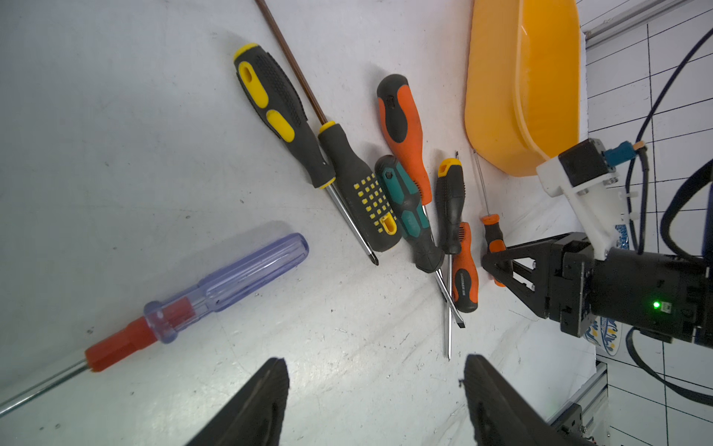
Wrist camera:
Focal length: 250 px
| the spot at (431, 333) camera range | 243mm |
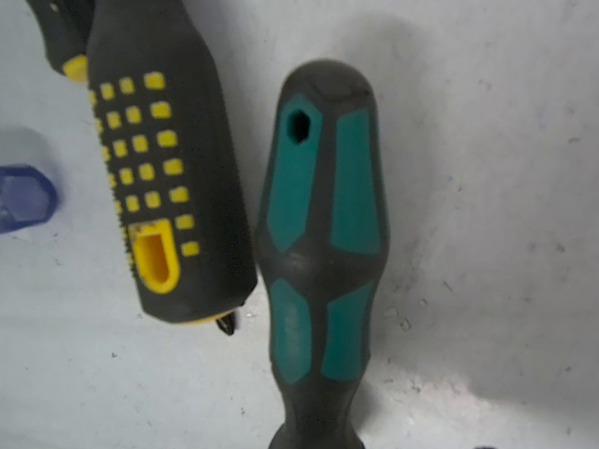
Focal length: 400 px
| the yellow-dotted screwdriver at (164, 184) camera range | 93mm |
